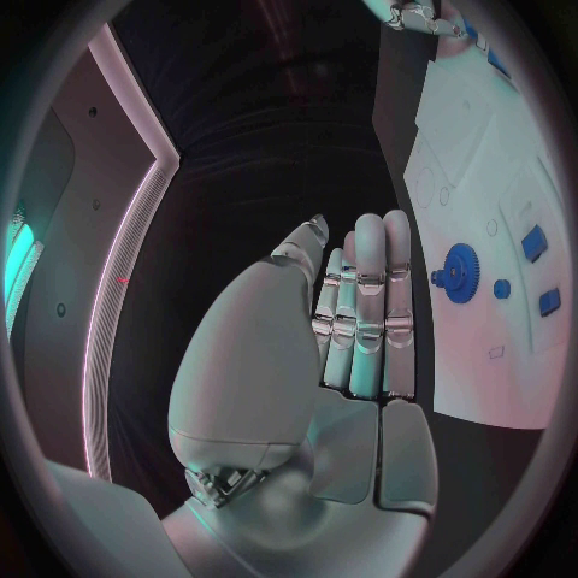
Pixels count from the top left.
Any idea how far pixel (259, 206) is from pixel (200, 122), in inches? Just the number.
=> 45.8
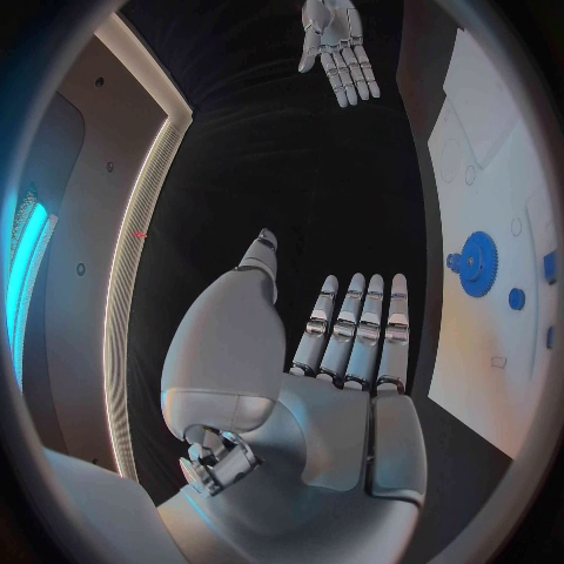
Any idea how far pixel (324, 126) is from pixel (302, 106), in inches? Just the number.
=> 8.9
